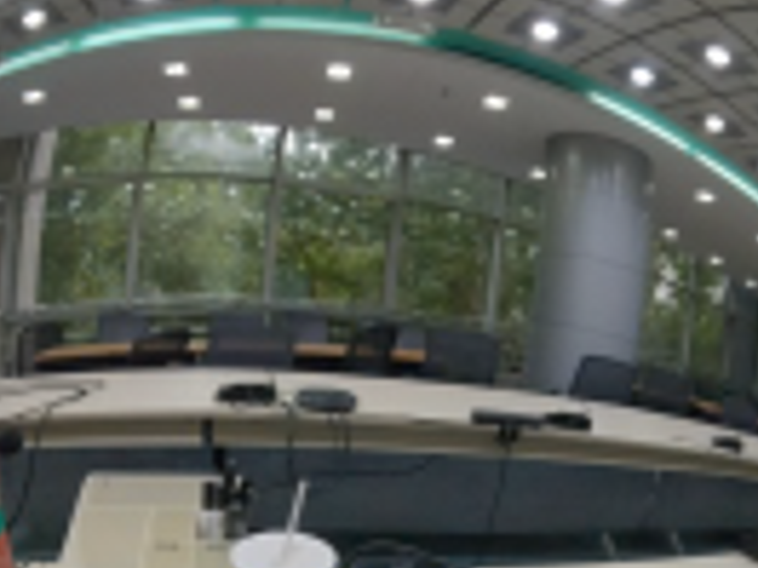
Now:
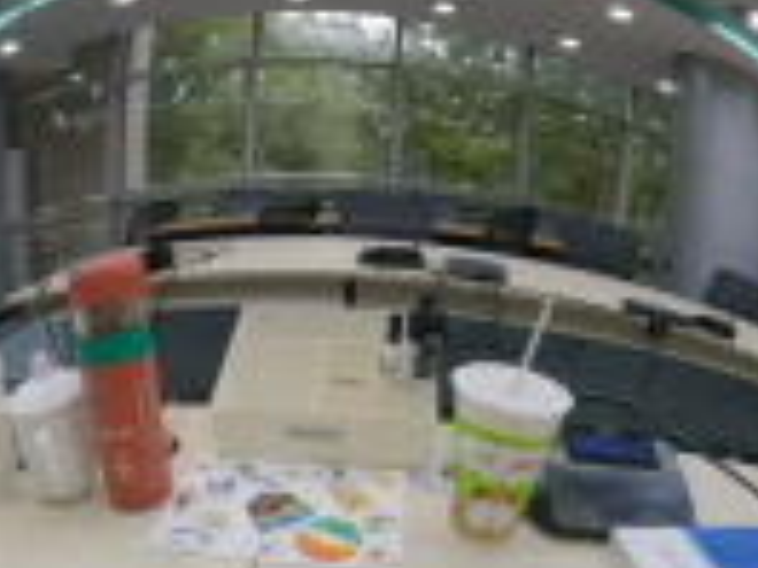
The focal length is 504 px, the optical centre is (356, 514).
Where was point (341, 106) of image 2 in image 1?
[226, 218]
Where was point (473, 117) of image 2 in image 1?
[351, 225]
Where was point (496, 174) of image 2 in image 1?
[372, 283]
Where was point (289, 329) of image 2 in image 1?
[122, 498]
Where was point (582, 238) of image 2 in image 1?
[447, 343]
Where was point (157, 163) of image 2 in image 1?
[50, 277]
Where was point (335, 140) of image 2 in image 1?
[219, 254]
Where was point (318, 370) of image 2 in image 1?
[145, 536]
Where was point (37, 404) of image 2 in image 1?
out of view
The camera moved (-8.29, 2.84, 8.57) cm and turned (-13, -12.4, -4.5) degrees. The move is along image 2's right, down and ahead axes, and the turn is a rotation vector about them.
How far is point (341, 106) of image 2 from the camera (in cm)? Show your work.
Same point in image 1: (226, 218)
Lens distortion: too large to triangulate
Depth by eye: about 347.2 cm
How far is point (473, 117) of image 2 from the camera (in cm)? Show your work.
Same point in image 1: (351, 225)
Lens distortion: too large to triangulate
Depth by eye: about 351.7 cm
